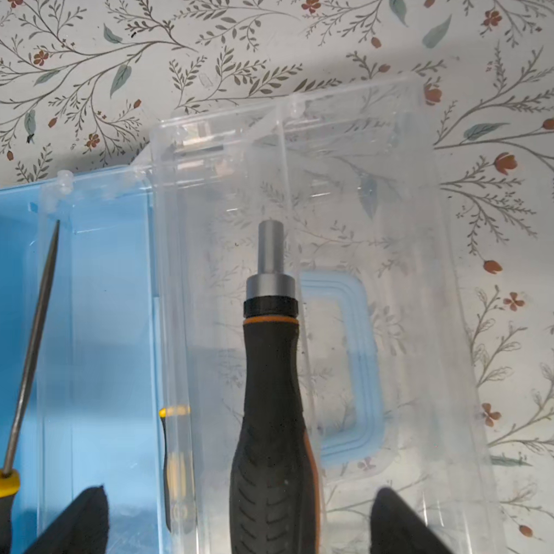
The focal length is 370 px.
(1) If the thick black-and-orange screwdriver near 273,434 tows the blue C-shaped handle near 363,376 behind it, which way is the pair heading in the image, left or right?
Solution: left
(2) If the blue C-shaped handle near 363,376 got shoved toward the thick black-and-orange screwdriver near 273,434, would it move to the right from the camera's view?
Solution: no
